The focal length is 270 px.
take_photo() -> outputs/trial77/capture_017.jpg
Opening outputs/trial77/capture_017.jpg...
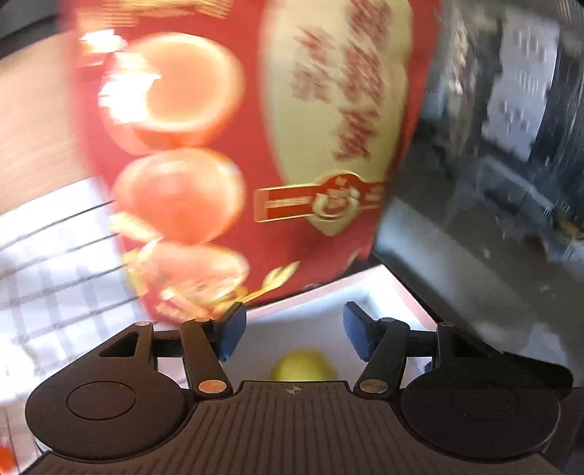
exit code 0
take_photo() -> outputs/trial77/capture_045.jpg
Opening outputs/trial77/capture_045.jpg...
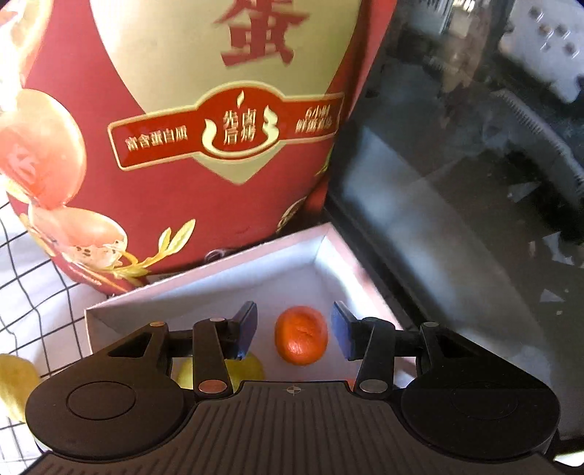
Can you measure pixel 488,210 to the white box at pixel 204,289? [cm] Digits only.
21.3
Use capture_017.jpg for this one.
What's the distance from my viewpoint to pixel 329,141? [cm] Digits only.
18.0
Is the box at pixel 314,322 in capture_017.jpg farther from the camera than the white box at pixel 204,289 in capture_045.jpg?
yes
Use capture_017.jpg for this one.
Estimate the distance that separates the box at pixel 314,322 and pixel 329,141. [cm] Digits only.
18.1
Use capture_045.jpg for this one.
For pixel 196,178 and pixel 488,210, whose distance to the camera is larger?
pixel 488,210
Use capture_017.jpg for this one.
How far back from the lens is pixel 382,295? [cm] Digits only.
28.7
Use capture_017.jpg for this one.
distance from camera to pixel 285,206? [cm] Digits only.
19.9
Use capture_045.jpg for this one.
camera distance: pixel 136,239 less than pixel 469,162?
yes
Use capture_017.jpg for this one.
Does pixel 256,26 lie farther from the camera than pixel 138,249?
no
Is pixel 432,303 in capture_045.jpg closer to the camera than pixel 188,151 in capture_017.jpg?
no
